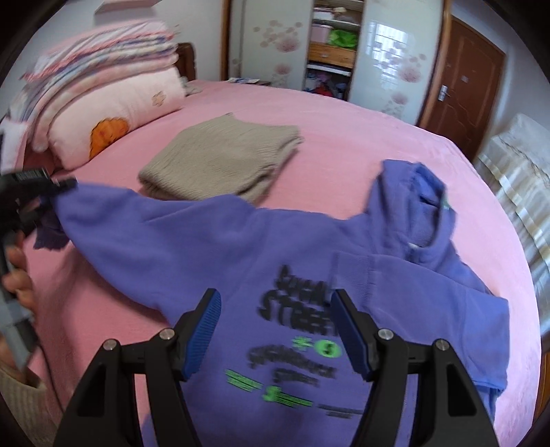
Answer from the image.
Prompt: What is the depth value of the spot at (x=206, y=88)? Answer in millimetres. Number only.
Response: 1088

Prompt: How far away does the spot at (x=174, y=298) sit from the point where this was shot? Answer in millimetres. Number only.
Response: 205

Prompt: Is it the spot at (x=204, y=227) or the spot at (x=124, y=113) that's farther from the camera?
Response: spot at (x=124, y=113)

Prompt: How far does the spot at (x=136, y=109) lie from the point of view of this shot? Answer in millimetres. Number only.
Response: 518

